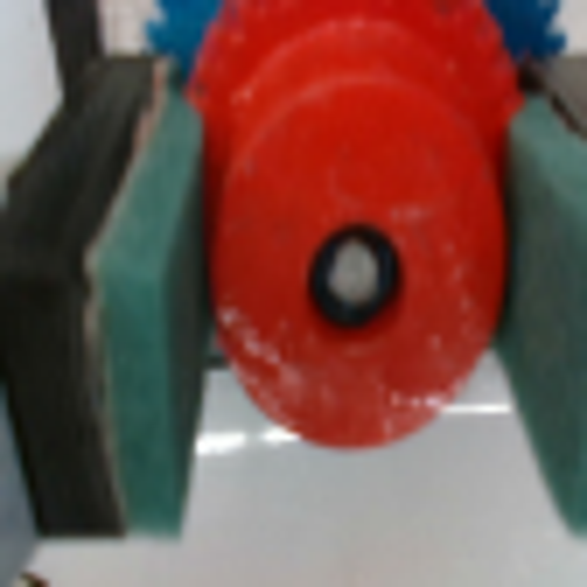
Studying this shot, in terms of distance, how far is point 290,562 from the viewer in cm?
38.8

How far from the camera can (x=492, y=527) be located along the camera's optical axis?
1.260ft

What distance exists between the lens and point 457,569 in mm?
389

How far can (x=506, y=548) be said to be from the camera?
388 millimetres

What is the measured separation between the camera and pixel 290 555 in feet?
1.271

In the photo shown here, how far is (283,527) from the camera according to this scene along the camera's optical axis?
0.383 metres

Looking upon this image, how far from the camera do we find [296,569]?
0.388 metres

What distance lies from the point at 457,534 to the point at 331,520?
102 millimetres

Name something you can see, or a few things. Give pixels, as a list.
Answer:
- blue gear [171, 38]
- red gear [345, 241]

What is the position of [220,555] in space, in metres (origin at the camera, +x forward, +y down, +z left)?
(0.391, 0.208, 0.061)

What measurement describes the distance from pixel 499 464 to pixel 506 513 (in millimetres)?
49

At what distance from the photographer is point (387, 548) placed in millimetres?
385

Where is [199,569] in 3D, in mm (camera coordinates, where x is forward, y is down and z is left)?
(394, 224, 79)
